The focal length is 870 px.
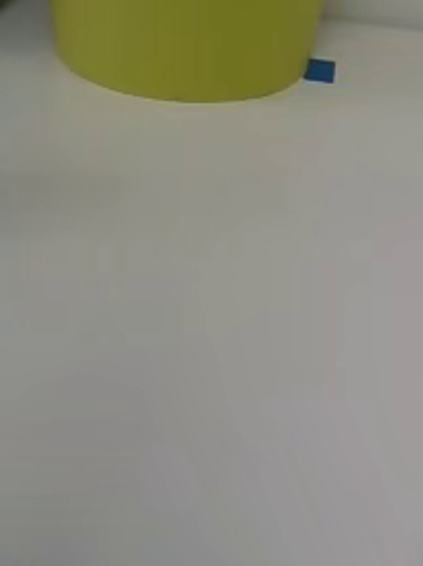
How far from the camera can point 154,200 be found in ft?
1.273

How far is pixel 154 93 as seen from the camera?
480mm

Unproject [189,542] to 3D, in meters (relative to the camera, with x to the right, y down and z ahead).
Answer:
(-0.006, 0.070, 0.235)

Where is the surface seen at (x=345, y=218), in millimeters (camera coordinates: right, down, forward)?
(60, -29, 389)

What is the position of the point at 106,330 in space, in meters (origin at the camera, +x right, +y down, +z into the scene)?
(-0.037, 0.017, 0.308)

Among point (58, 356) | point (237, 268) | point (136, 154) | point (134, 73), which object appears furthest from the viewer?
point (134, 73)

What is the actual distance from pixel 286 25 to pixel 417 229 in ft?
0.527

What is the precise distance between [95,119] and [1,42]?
0.126 meters

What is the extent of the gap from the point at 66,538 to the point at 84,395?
5.6 centimetres

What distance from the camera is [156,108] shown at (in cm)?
47.2

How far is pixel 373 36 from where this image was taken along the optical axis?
23.86 inches

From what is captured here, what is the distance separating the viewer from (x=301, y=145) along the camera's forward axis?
17.61 inches

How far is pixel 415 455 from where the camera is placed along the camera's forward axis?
0.881 feet

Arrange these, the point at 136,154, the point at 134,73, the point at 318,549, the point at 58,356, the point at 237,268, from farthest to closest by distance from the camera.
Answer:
the point at 134,73, the point at 136,154, the point at 237,268, the point at 58,356, the point at 318,549

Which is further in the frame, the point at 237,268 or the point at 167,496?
the point at 237,268

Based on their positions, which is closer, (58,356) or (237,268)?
(58,356)

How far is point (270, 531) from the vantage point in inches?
9.45

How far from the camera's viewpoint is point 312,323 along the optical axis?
321 mm

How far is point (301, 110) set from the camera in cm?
48.6

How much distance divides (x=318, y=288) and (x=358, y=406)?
0.225 ft

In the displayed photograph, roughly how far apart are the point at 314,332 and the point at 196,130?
0.569 ft

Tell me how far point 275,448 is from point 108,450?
0.051 metres

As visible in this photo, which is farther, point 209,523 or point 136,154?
point 136,154
